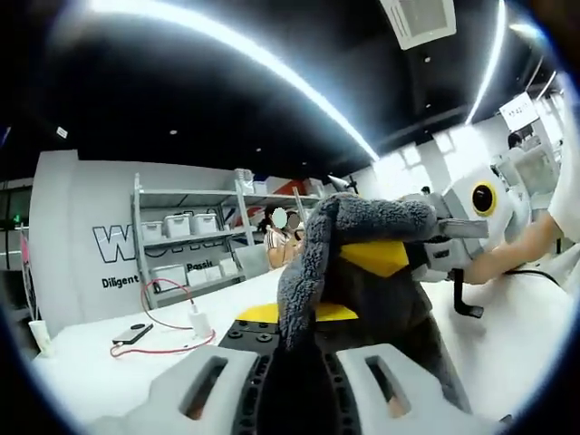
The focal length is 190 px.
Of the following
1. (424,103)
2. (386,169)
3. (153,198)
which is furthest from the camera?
(386,169)

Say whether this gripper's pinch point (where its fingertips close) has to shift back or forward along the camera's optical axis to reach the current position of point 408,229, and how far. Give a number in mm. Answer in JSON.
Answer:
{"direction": "back", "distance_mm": 28}

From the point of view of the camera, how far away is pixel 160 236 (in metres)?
1.760

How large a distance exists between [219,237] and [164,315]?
2.446 meters

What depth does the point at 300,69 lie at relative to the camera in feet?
6.078

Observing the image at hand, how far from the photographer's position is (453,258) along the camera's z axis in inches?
4.39

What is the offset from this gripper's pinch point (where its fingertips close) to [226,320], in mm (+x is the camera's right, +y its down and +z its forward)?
(-173, 217, 300)

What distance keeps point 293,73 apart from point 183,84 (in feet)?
4.000

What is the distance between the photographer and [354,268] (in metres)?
0.122

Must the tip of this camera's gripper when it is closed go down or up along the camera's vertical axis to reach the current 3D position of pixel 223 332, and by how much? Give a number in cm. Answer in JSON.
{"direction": "down", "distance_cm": 20.1}

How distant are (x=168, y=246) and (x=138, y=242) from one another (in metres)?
0.800

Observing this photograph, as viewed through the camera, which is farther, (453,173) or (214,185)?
(453,173)

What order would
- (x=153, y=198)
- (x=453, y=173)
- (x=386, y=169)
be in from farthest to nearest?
(x=386, y=169)
(x=453, y=173)
(x=153, y=198)

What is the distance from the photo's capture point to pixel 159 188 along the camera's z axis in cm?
229.3

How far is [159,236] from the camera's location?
1.750 meters

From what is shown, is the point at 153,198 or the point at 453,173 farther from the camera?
the point at 453,173

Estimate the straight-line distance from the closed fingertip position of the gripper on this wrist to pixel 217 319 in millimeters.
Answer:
445

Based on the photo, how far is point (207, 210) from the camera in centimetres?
287.6

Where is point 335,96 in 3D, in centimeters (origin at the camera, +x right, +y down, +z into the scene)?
(64.9, -186.2, 249.1)

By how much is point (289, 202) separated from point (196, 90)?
2.816 metres

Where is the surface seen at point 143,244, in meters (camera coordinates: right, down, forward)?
(-1.521, 0.274, 1.493)

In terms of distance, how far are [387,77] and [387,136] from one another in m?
2.192

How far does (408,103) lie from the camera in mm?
2814

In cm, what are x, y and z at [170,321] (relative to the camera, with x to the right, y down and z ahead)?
(-38.9, 32.9, 44.8)

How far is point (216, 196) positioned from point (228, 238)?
31.95 inches

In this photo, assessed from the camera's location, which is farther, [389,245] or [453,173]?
[453,173]

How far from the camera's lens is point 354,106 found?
2801mm
